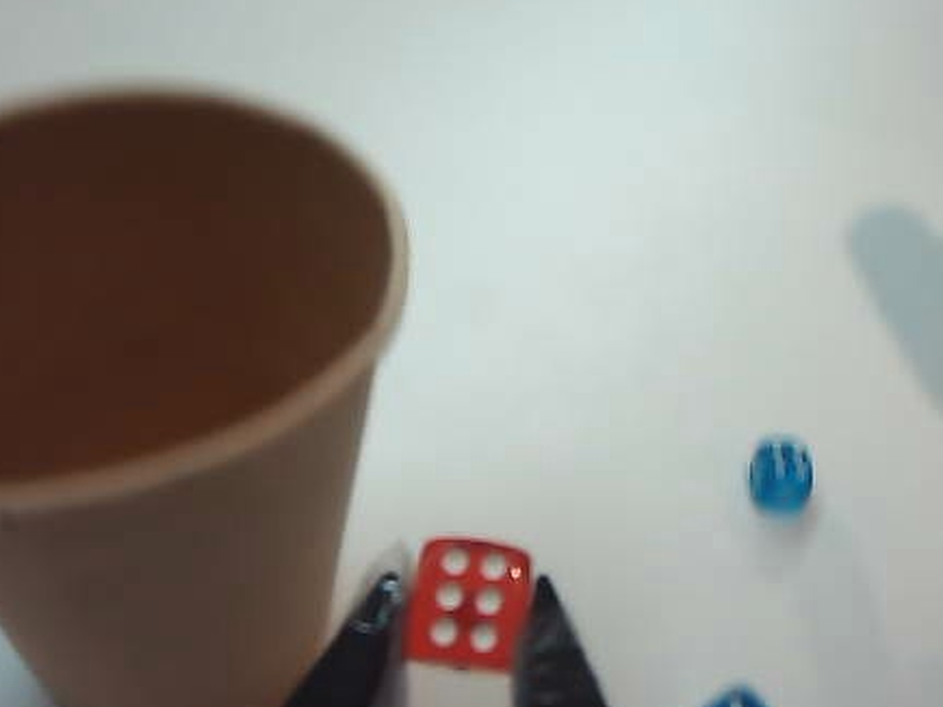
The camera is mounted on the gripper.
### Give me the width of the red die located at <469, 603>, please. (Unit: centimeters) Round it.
It's about 1 centimeter across.

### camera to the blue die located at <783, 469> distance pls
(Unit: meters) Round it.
The camera is 0.22 meters from the blue die located at <783, 469>.

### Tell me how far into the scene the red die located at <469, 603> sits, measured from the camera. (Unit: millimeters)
94 millimeters from the camera.

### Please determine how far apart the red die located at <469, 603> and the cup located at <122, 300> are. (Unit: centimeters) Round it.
Close to 11 centimeters.

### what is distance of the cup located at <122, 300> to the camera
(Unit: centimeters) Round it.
It's about 17 centimeters away.

